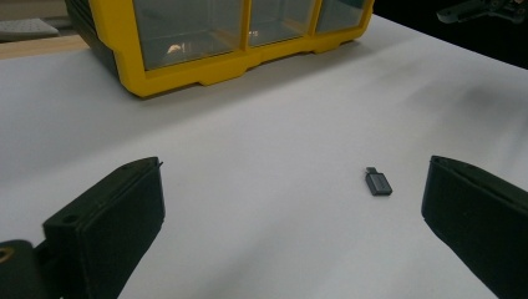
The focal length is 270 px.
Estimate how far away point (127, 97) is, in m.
0.257
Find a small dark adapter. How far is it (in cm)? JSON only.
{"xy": [377, 182], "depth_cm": 20.9}
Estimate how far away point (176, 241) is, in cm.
15.9
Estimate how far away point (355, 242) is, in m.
0.174
